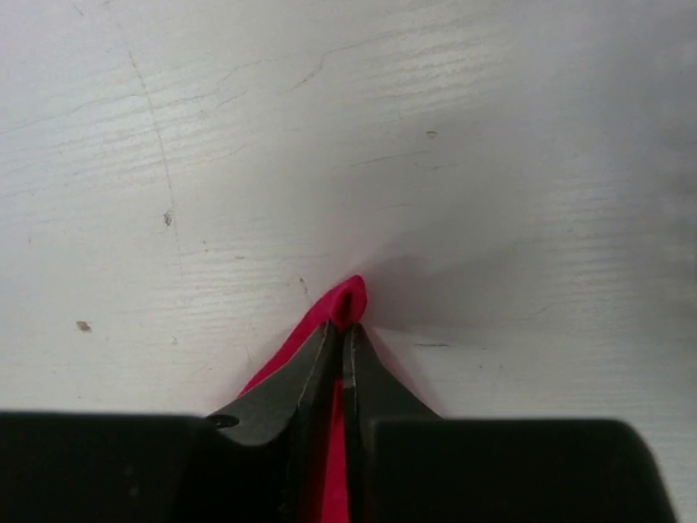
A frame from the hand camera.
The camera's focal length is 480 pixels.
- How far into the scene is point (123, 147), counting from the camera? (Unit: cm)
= 15.6
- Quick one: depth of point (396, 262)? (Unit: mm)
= 143
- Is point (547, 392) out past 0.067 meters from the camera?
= yes
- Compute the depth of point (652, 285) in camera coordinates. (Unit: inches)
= 4.8
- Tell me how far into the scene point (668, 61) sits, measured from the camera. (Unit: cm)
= 10.3
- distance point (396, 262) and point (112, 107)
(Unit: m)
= 0.100
